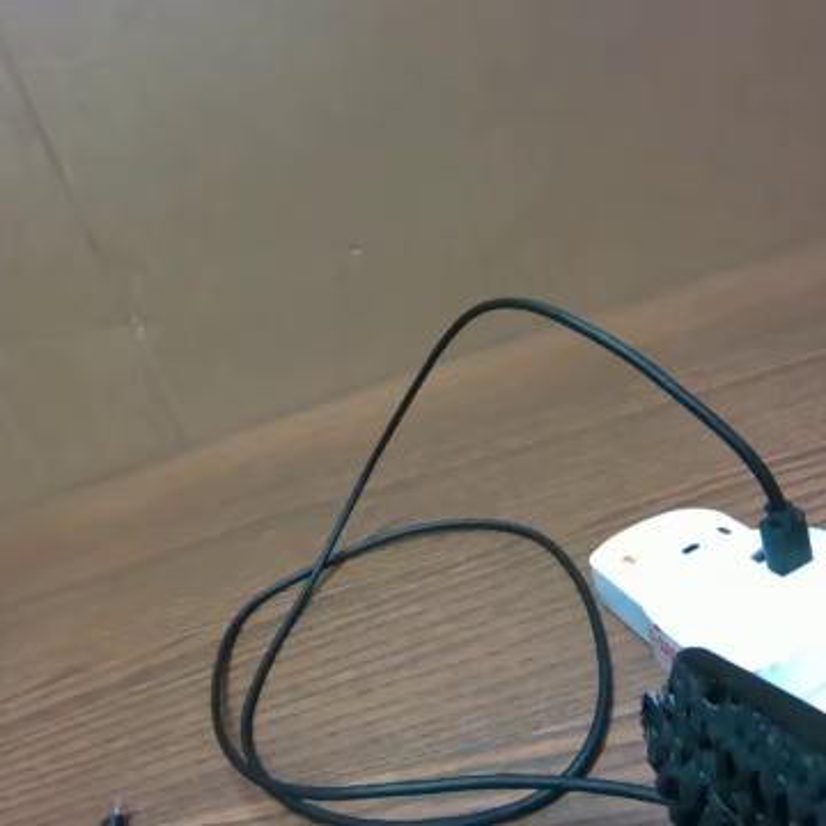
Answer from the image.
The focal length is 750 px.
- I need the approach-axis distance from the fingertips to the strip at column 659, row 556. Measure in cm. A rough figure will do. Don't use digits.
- nineteen centimetres
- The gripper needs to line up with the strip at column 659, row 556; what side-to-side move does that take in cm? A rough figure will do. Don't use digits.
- fifteen centimetres to the right
